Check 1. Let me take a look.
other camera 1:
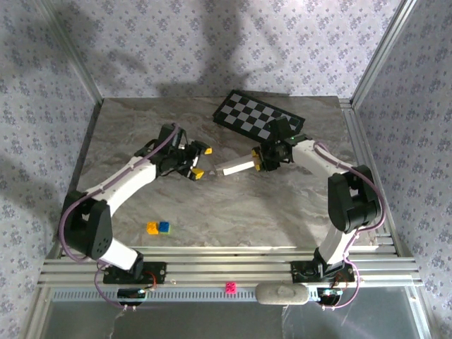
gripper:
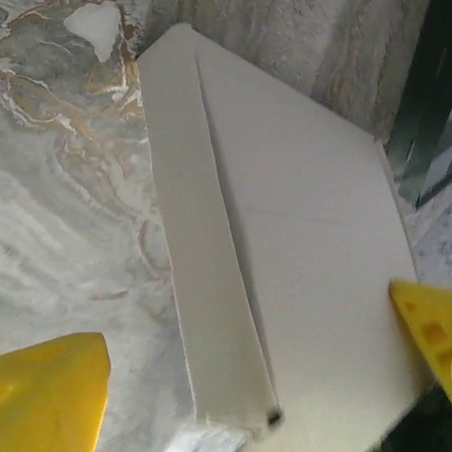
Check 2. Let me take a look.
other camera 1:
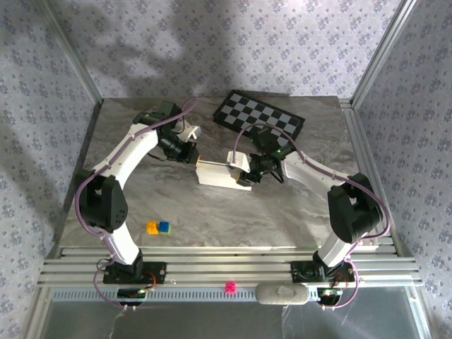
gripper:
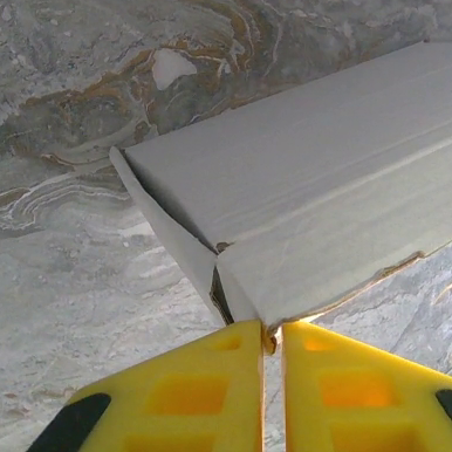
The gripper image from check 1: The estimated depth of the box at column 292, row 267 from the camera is seventeen centimetres.
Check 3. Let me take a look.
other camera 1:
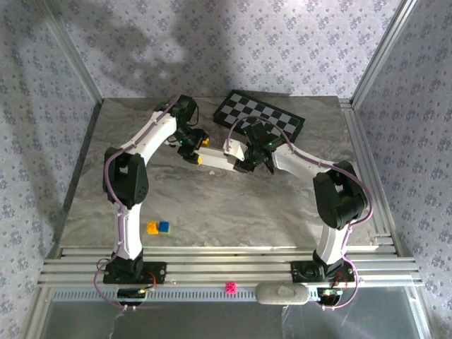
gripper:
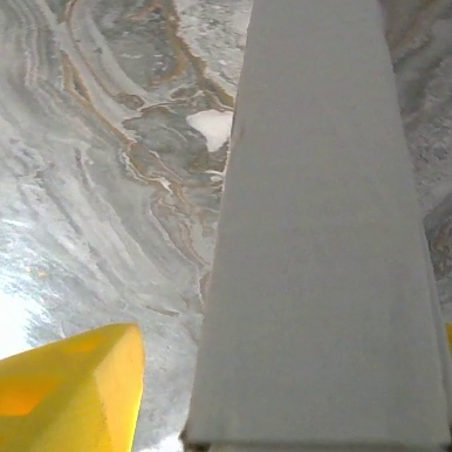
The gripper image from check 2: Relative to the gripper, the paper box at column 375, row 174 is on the right.
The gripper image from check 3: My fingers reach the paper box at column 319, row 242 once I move one centimetre to the right, three centimetres up and one centimetre back.
